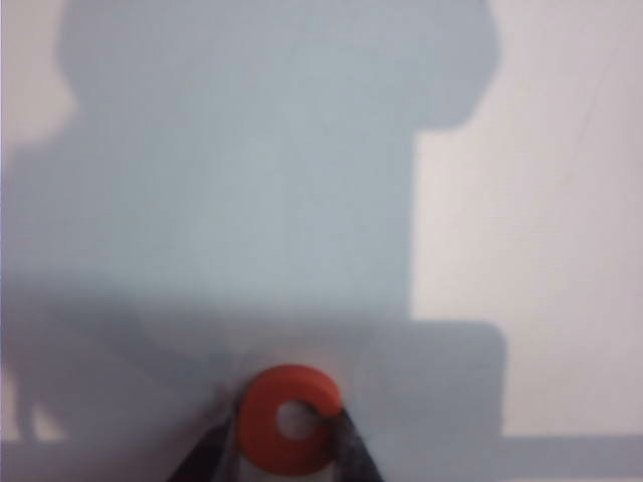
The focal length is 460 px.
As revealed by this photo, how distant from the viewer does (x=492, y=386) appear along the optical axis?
10.3 centimetres

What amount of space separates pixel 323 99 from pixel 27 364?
0.275 feet

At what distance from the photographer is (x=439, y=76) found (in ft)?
0.295

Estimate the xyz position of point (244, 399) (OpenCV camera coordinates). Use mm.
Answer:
(-18, 34, 97)

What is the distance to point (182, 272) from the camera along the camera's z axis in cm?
9.6

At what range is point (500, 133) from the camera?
9.2 centimetres

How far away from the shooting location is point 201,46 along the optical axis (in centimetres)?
8.7

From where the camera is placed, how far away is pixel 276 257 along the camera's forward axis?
9.6 cm

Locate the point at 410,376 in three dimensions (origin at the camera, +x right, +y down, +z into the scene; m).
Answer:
(0.019, 0.030, 0.102)

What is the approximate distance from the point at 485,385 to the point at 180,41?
0.096m

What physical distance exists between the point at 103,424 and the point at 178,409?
17 millimetres

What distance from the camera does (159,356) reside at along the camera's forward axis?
0.324 ft

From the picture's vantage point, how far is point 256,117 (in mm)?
90

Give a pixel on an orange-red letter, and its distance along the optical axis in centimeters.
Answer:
(288, 419), 9.8 centimeters
